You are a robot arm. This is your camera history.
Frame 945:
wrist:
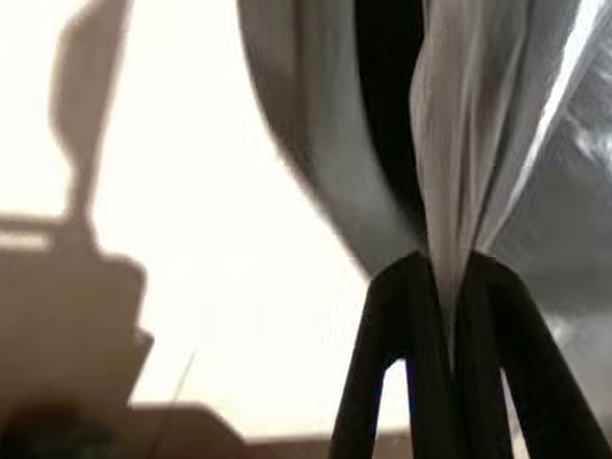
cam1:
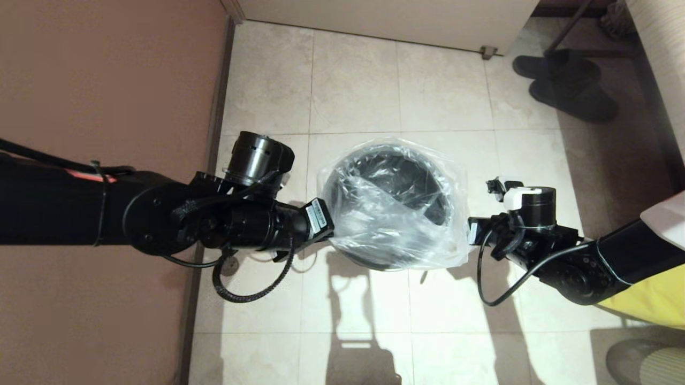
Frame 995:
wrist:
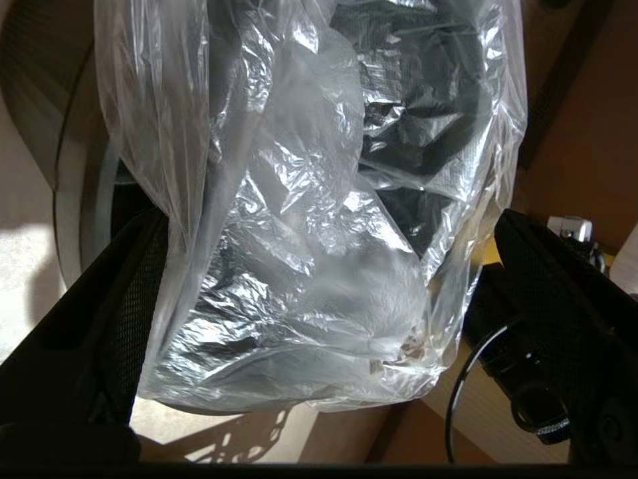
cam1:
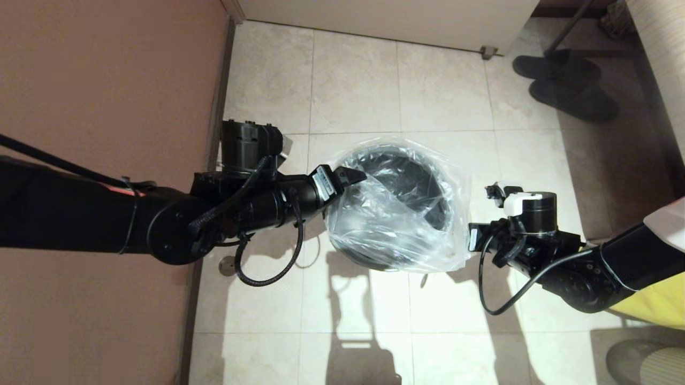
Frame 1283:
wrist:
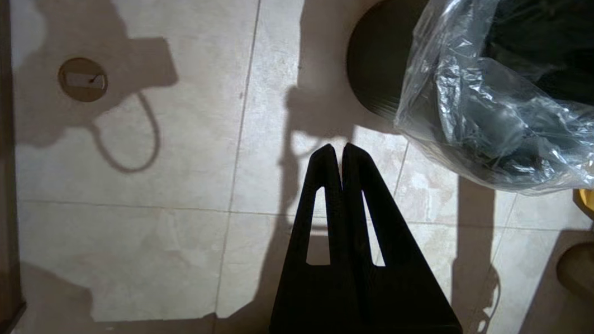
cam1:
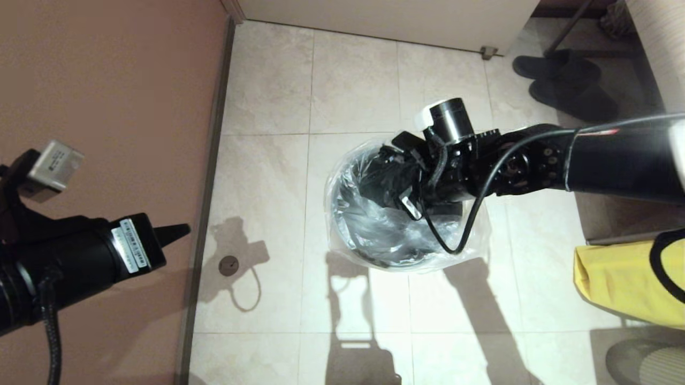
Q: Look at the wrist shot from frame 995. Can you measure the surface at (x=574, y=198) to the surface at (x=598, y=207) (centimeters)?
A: 4.6 cm.
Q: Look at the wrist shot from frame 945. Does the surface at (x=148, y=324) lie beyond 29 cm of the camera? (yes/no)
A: Yes.
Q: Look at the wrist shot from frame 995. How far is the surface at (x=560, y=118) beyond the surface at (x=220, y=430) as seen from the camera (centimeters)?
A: 19.9 cm.
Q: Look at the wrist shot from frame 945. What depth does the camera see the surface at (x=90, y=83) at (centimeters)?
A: 46.2 cm.
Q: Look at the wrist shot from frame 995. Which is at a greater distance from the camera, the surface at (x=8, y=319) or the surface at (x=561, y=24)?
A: The surface at (x=561, y=24).
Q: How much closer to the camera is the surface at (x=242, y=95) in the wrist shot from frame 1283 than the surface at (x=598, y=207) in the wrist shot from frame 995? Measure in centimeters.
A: 32.9 cm.
